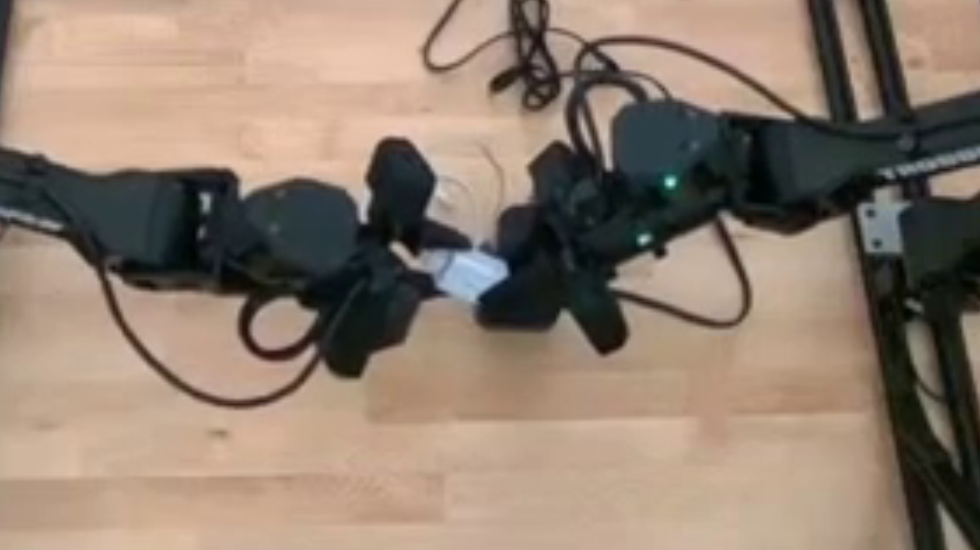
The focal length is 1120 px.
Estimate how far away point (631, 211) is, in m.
0.825
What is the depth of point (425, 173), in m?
0.793
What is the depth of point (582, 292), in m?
0.781
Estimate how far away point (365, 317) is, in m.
0.780
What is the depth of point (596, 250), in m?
0.840
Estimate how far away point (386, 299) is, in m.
0.765
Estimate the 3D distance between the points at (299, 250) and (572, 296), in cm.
20.5
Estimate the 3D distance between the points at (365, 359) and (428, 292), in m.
0.072
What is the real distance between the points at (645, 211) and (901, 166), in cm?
17.7
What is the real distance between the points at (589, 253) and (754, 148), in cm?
14.3
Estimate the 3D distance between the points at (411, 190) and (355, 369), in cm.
16.0
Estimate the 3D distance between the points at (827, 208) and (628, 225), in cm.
14.1
